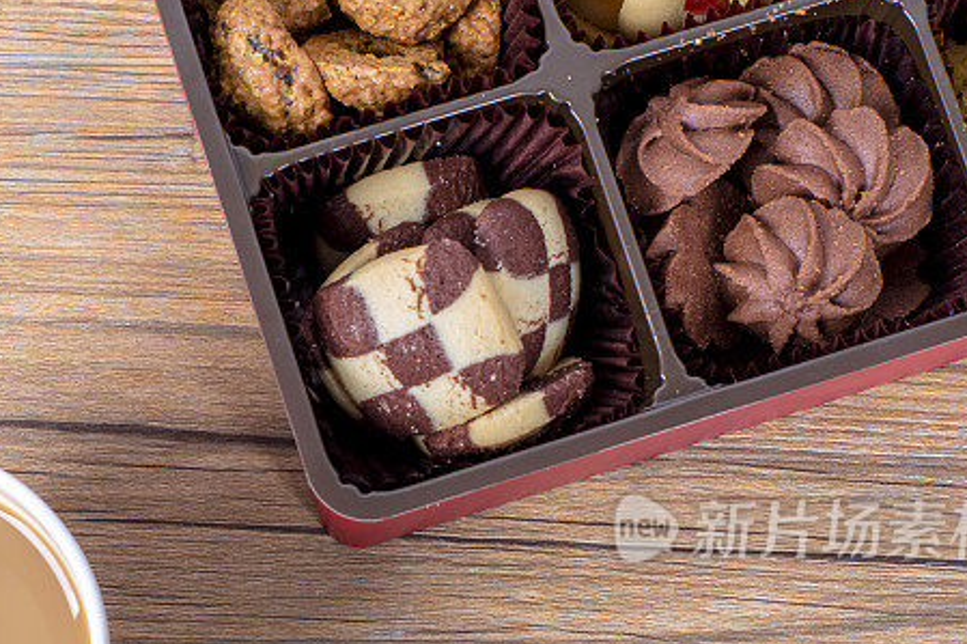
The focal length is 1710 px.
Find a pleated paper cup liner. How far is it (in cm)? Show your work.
Position in the image: (920, 108)
Edges: (683, 48), (963, 311)
Span in pixels = √((963 - 683)² + (311 - 48)²) = 384 px
Real span ≈ 8.6 cm
Distance = focal length × real span / span in pixels = 1710 × 8.6 / 384 = 38.3 cm
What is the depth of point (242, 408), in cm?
39.2
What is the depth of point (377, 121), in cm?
37.5
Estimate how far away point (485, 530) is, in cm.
38.9
